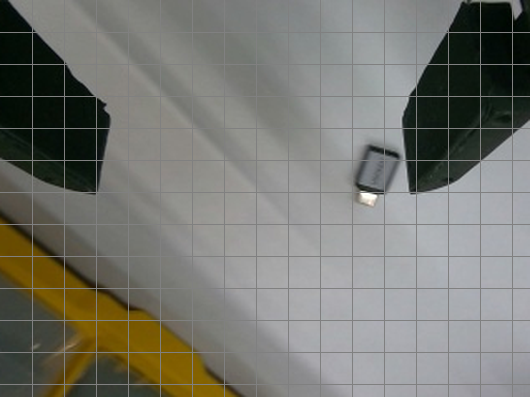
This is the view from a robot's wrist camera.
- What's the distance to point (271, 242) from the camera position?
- approximately 0.184 meters
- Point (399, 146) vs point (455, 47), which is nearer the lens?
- point (455, 47)
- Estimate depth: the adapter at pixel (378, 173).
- approximately 0.152 meters
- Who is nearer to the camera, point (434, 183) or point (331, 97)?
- point (434, 183)
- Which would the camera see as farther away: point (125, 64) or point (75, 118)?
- point (125, 64)
